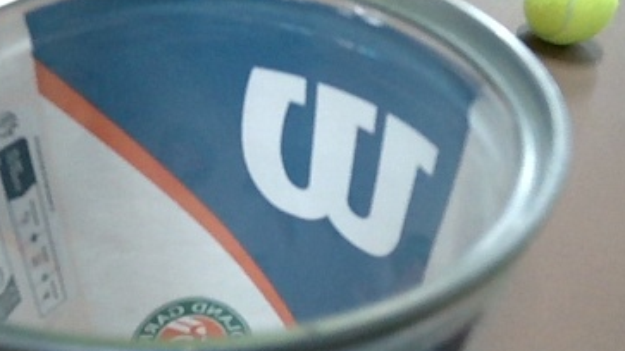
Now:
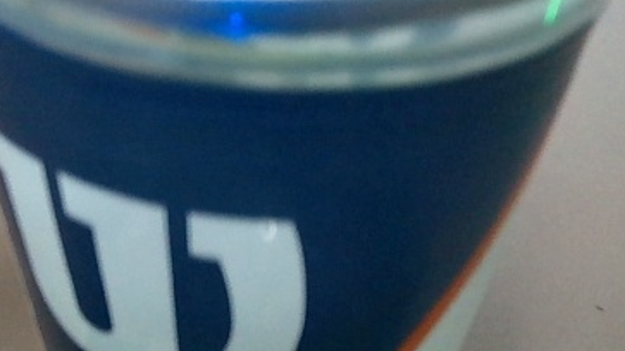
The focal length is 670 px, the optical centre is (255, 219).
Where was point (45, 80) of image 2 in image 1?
moved
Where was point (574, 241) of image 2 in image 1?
[559, 296]
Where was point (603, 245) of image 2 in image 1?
[588, 300]
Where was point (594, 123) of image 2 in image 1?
[582, 170]
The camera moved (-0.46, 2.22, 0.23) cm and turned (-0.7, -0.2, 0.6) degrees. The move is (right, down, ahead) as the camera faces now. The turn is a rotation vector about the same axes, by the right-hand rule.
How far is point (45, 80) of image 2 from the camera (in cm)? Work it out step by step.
Same point in image 1: it moved, so can't triangulate
Estimated depth ≈ 7.1 cm
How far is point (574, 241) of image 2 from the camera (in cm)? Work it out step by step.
Same point in image 1: (559, 296)
Lens distortion: small
With the camera's turn undone = (559, 296) rotated by (0.7, 0.2, -0.6) degrees = (562, 285)
Shift in y = 285 − 241 = 44 px
Pixels from centre = 285 − 219 = 66 px
Depth = (focal length × move down − pixels from centre × move ahead) / shift = (670 × 2.22 − 66 × 0.23) / 44 = (1487.4 − 15.18) / 44 = 1472.22 / 44 = 33.5 cm
